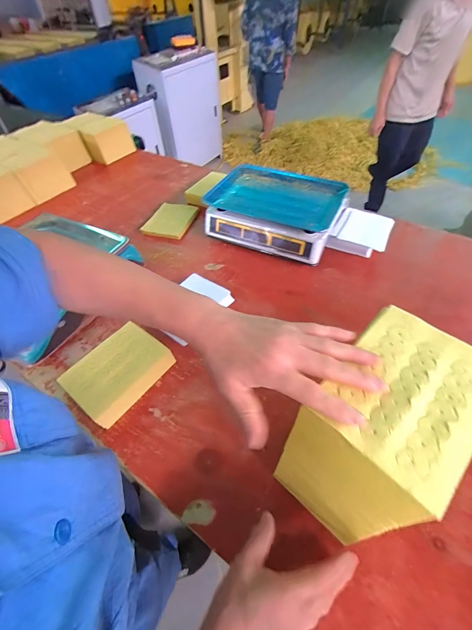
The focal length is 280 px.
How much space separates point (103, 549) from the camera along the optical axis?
241mm

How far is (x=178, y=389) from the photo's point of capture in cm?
51.5

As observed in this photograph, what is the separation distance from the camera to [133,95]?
186.6 cm

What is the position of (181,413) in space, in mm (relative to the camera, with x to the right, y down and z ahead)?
(-92, 168, 483)

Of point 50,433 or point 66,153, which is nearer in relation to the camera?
point 50,433

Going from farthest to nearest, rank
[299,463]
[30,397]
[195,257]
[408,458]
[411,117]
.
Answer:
1. [411,117]
2. [195,257]
3. [299,463]
4. [30,397]
5. [408,458]

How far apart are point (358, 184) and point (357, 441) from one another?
2.665 metres

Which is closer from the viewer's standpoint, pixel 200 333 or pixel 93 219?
pixel 200 333

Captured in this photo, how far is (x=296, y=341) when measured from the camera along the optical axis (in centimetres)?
27.1

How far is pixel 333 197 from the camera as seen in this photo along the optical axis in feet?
2.344

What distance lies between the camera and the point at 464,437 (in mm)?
223

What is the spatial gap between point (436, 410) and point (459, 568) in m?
0.268

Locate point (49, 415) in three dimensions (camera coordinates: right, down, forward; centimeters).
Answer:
(-16.4, 8.8, 24.8)

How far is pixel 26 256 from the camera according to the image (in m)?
0.282

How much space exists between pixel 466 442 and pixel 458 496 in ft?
0.866

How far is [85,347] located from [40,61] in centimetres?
220.4

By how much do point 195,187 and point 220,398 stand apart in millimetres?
699

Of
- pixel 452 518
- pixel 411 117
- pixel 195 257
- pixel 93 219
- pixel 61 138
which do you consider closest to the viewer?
pixel 452 518

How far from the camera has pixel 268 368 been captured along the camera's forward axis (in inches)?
9.93

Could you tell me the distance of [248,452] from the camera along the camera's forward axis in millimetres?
443

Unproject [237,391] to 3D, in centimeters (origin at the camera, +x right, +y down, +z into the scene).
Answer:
(0.2, 7.1, 26.6)

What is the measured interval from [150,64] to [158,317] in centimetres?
239.8

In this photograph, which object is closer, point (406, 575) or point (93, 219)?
point (406, 575)
